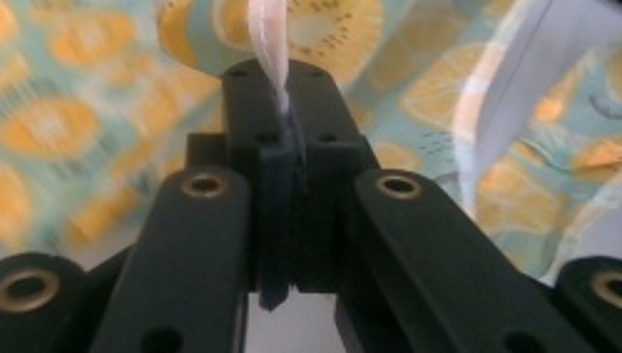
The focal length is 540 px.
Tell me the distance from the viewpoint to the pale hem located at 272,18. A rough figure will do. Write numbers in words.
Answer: ten centimetres
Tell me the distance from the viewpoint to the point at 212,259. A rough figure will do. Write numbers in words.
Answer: six centimetres
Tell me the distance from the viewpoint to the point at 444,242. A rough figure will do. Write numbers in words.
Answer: seven centimetres
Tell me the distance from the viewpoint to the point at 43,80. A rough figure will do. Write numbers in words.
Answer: twenty-eight centimetres
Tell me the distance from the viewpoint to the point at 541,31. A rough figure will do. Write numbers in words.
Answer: forty-six centimetres
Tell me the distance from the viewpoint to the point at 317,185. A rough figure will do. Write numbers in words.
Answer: nine centimetres
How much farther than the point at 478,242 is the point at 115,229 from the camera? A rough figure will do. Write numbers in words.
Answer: eighteen centimetres
